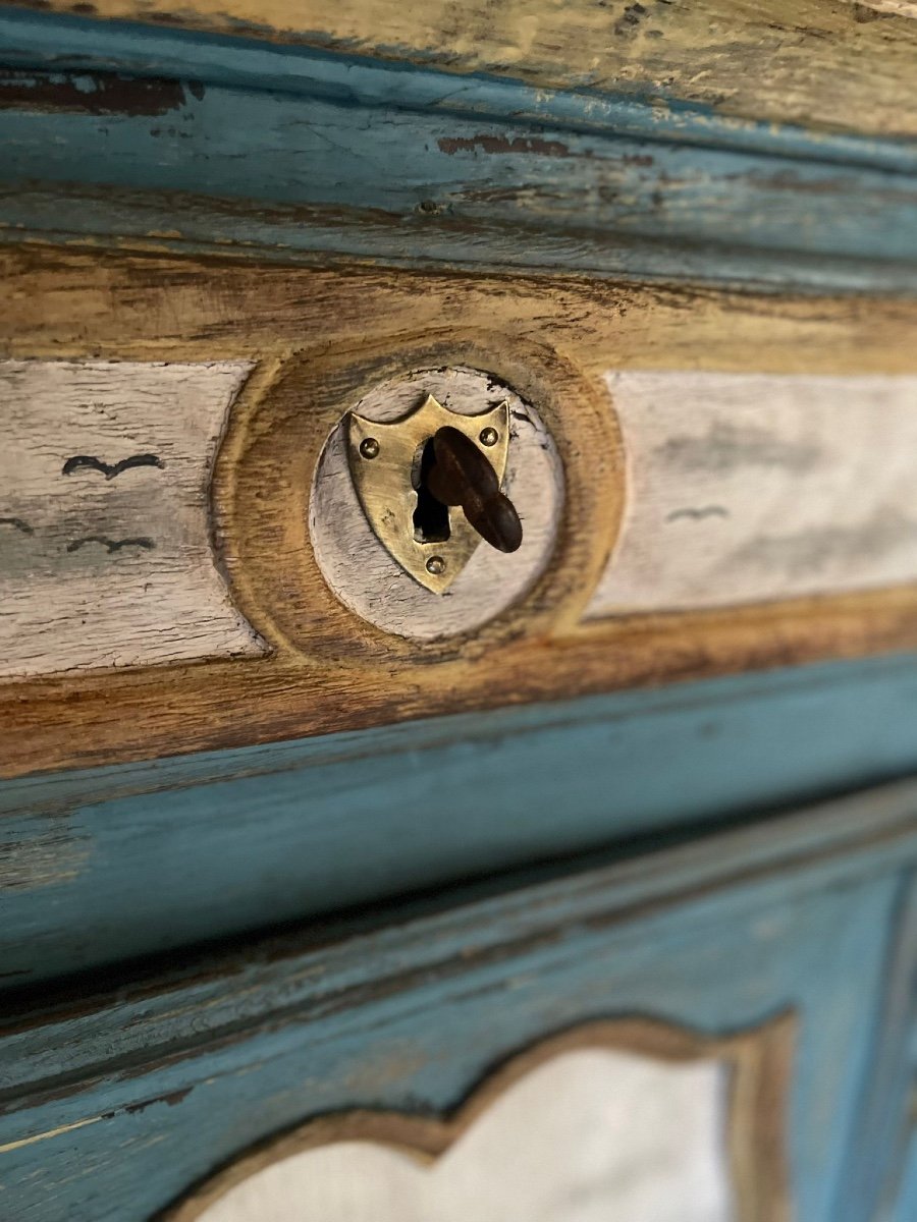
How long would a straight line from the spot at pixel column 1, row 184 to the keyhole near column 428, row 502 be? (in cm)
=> It comes to 9.5 cm.
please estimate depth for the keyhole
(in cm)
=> The camera is 23.0 cm from the keyhole.
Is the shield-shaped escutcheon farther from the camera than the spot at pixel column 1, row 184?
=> Yep
